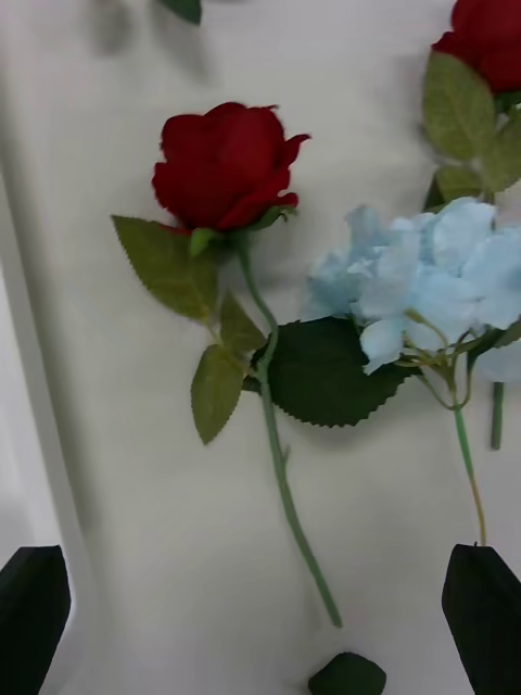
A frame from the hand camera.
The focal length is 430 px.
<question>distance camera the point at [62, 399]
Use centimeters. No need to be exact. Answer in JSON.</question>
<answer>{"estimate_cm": 25}</answer>
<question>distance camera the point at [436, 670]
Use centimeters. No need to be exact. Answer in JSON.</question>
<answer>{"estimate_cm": 29}</answer>
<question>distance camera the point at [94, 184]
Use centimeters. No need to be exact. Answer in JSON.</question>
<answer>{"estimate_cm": 26}</answer>
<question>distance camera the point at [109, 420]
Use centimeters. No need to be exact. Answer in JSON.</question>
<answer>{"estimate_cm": 25}</answer>
